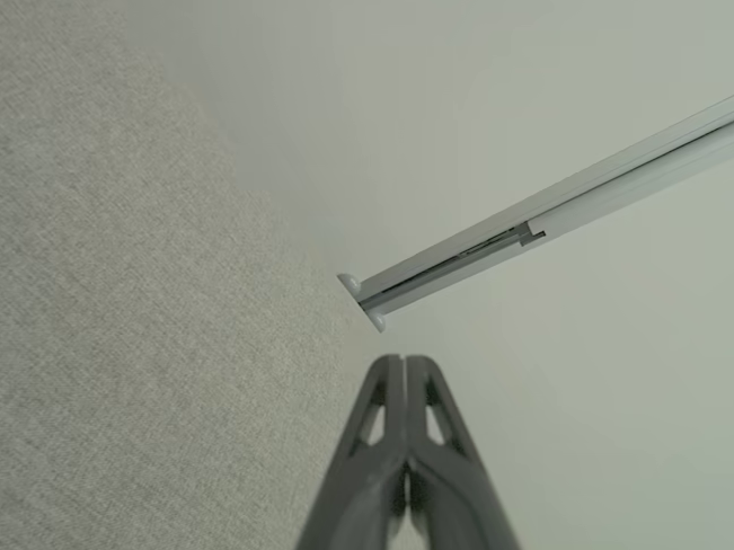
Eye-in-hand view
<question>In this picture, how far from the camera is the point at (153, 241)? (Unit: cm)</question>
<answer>26.8 cm</answer>
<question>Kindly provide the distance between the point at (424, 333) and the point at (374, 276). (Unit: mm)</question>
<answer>119 mm</answer>
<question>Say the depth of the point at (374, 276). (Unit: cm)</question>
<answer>81.0 cm</answer>
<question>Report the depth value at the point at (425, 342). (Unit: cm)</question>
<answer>84.3 cm</answer>
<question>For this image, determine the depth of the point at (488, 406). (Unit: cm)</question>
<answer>89.3 cm</answer>
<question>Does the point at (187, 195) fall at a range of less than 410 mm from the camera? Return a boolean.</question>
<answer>true</answer>
